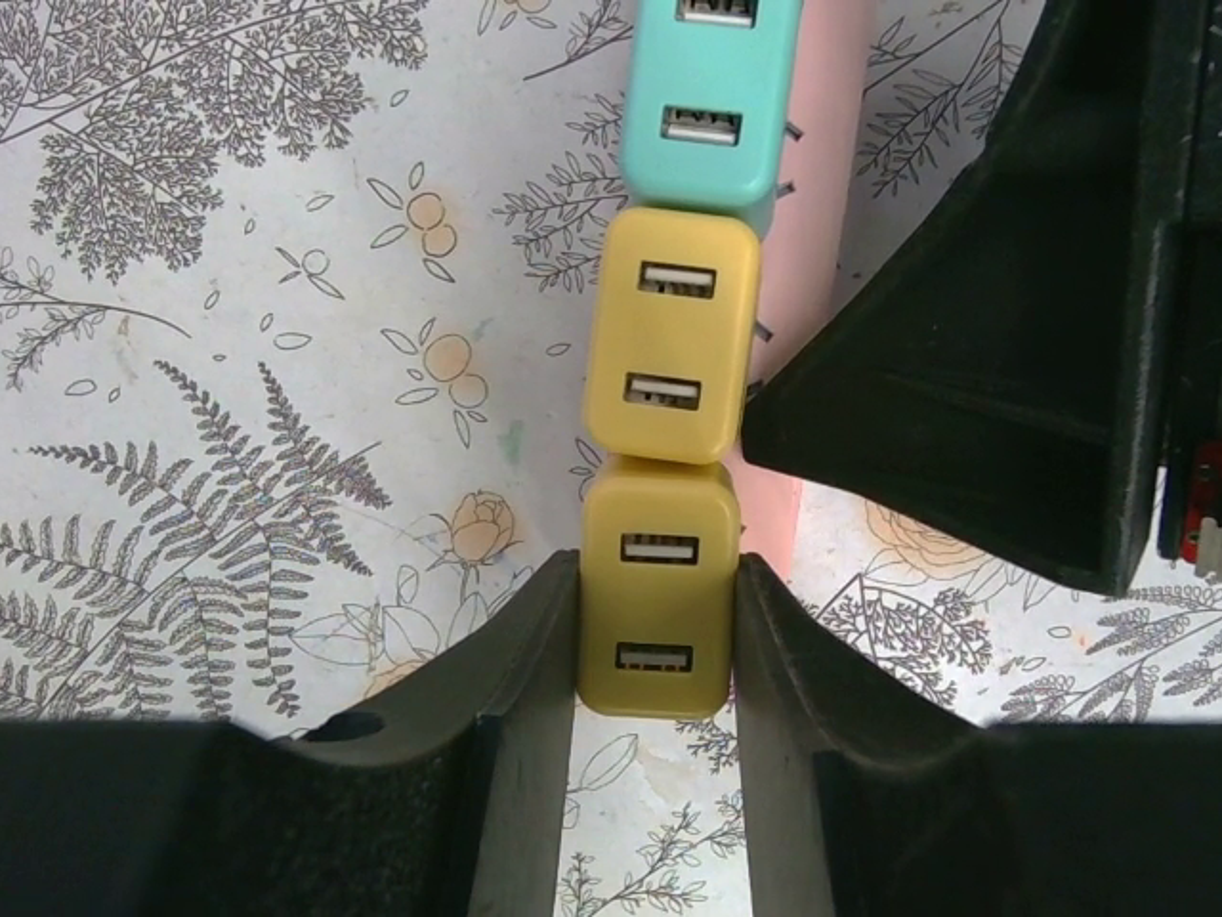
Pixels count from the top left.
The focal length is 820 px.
Operator: Ignoring left and right, is the yellow plug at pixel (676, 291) up or down from the pink power strip in the picture?
Robot: Down.
Operator: With the gripper camera view in mind, would the yellow plug be wider than 12 millimetres? Return a boolean.
Robot: True
Operator: Assuming the camera doesn't move, which way should the pink power strip be pushed sideways so it sits in the horizontal centre of the image?
Robot: Left.
